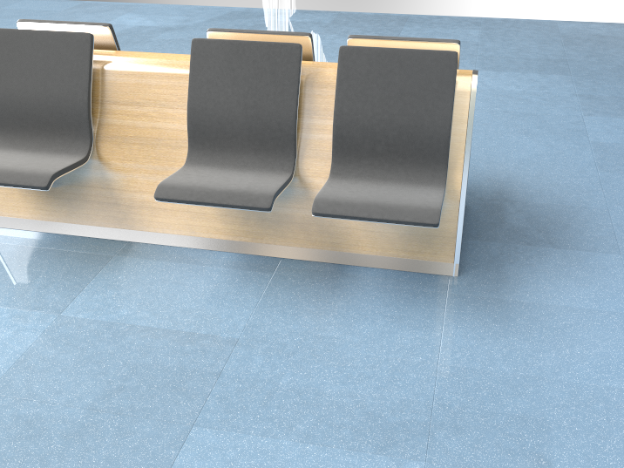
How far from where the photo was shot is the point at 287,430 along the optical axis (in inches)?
96.4

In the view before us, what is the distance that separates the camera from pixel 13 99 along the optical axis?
11.6ft

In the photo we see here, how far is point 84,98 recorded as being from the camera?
3471 mm

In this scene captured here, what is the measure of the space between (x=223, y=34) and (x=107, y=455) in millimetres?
1966

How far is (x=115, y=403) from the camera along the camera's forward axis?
8.41ft

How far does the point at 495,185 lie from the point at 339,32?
368 cm

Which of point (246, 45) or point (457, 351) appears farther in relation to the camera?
point (246, 45)

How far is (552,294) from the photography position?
317 cm

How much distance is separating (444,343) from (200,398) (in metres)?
0.91

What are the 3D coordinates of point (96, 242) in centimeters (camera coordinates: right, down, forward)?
(-100, 4, 358)

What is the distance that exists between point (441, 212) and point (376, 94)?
59 centimetres

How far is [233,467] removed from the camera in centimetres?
231

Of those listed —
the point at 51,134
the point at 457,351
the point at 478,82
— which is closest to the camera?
the point at 457,351

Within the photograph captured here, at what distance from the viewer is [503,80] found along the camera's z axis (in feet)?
19.4

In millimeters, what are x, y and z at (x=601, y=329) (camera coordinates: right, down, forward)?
(1100, 364, 2942)

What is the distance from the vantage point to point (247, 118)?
3332 mm

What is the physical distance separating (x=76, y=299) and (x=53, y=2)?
6620 mm

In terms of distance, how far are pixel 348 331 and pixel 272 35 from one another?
1397 mm

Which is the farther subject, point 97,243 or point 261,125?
point 97,243

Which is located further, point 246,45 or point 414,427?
point 246,45

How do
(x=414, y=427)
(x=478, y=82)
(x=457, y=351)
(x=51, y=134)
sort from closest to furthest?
(x=414, y=427), (x=457, y=351), (x=51, y=134), (x=478, y=82)

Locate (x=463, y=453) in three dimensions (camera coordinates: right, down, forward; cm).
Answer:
(46, 67, 236)

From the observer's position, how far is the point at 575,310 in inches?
120
